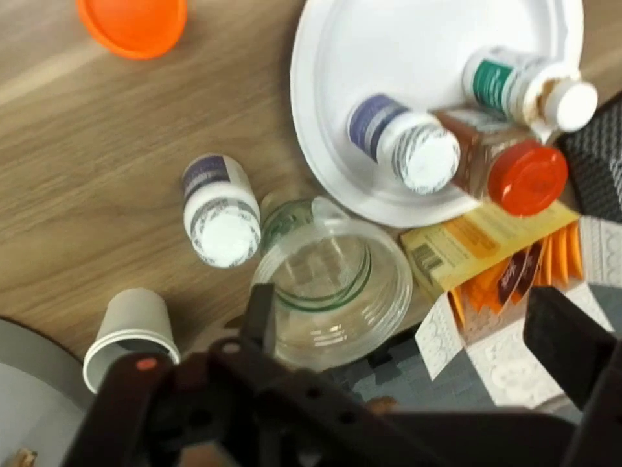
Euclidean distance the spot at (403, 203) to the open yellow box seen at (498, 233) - 2.9 inches.
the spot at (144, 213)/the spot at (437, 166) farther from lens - The spot at (144, 213).
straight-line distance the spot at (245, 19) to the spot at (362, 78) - 3.5 inches.
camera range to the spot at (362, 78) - 13.1 inches.
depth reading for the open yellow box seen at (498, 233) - 14.1 inches.
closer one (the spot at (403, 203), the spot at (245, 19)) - The spot at (245, 19).
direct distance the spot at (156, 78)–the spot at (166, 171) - 2.4 inches.
